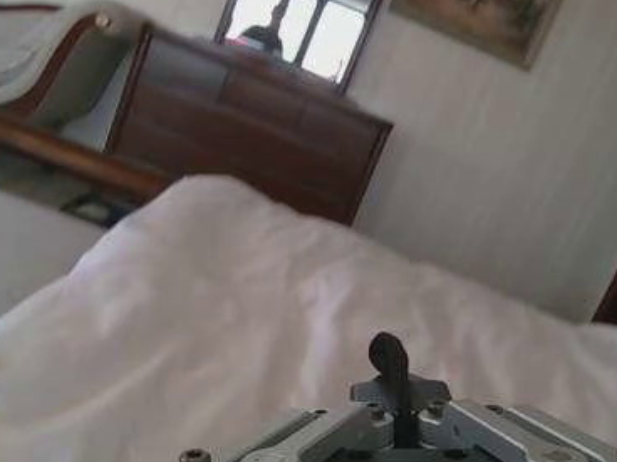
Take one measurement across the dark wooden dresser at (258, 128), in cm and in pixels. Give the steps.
True size ≈ 114.3 cm
Endpoints: (125, 85), (374, 166)
Size in the image = √((374 - 125)² + (166 - 85)²) = 262 px
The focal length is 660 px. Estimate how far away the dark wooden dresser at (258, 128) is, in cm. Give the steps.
Distance = focal length × true size / size in the image = 660 × 114.3 / 262 = 287.9 cm
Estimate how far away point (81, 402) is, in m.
0.48
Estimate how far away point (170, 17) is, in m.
3.26
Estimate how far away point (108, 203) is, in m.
3.06
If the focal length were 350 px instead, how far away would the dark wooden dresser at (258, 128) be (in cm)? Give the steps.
Distance = focal length × true size / size in the image = 350 × 114.3 / 262 = 152.7 cm
